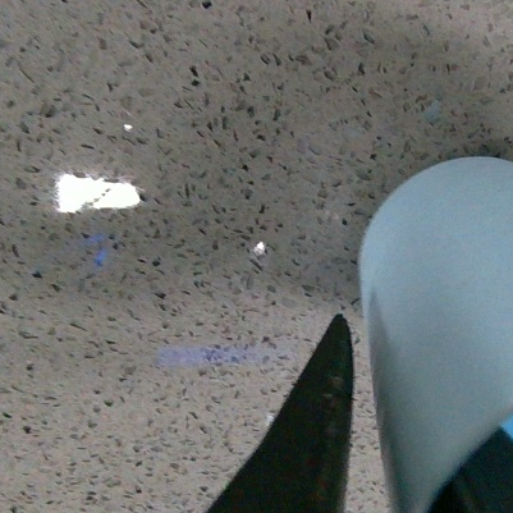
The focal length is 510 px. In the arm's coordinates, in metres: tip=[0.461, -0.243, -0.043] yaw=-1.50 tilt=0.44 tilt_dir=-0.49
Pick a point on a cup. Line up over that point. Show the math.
Cup: at (507, 323)
Where the gripper would land: (303, 290)
Offset right in the picture ≈ 0.008 m
Offset up in the picture ≈ 0.015 m (measured parallel to the ground, though from here the point appears below the landing spot)
Picture right, in the arm's axes = (cos(yaw), sin(yaw)) = (cos(-1.50), sin(-1.50)) = (0.071, -0.997)
Picture up, in the arm's axes = (-sin(yaw), cos(yaw)) = (0.997, 0.071)
Move = offset right × picture right + offset up × picture up = 0.008 × (0.071, -0.997) + 0.015 × (0.997, 0.071) = (0.016, -0.007) m
Goal = tip + move = (0.461, -0.243) + (0.016, -0.007) = (0.477, -0.250) m
Distance to move = √(0.016² + (-0.007)²) = 0.017 m
Lined up already (within 0.02 m)? 0.017 < 0.02, so yes
